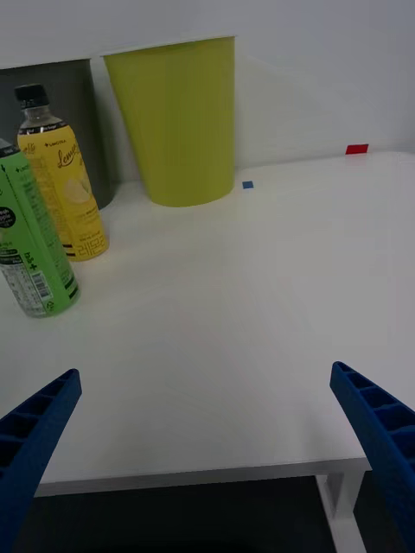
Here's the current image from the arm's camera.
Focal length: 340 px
Which one is more distant from the lens: the green bottle seen at (x=33, y=246) or the leg seen at (x=341, y=501)?
=> The leg.
Quick one: the yellow bottle seen at (x=63, y=194) or the spot at (x=19, y=183), which is farther out from the camera?
=> The yellow bottle seen at (x=63, y=194).
The gray bin seen at (x=97, y=143) is less than 30 cm from camera, true? Answer yes or no.
=> No.
What's the depth of the spot at (x=268, y=79) in this frame? A rough figure will do.
=> 62 cm.
